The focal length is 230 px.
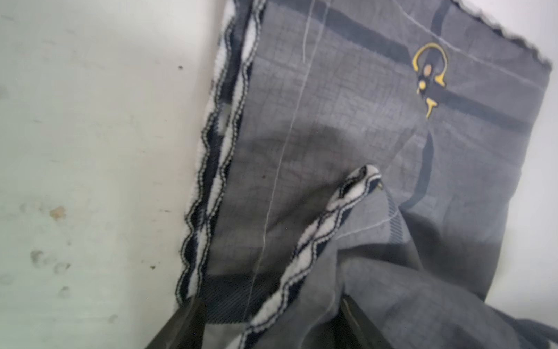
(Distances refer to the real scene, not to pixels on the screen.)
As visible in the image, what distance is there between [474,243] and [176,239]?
189mm

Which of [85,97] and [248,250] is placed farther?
[248,250]

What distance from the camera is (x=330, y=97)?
10.3cm

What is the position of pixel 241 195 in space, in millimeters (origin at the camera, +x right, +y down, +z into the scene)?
(-16, 8, 98)

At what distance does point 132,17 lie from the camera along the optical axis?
0.256ft

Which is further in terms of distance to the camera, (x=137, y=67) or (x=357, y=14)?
(x=357, y=14)

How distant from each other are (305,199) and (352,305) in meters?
0.04

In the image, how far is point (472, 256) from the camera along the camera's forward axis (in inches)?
6.42

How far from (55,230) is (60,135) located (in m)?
0.03

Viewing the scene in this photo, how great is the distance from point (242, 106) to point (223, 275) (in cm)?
6.6

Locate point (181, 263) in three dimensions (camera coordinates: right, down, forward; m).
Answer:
(-0.039, 0.033, 0.093)

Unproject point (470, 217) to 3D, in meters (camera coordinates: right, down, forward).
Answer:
(0.127, 0.027, 0.160)

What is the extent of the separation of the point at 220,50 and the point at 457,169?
15.4cm

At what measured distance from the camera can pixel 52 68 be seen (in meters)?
0.07

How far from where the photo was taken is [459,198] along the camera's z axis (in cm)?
15.3

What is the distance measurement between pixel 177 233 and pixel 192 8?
0.08 meters

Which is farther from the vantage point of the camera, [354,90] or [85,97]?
[354,90]

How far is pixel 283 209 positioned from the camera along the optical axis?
0.10 m

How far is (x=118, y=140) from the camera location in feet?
0.26

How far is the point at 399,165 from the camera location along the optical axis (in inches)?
4.97

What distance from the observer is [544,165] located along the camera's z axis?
0.19 meters
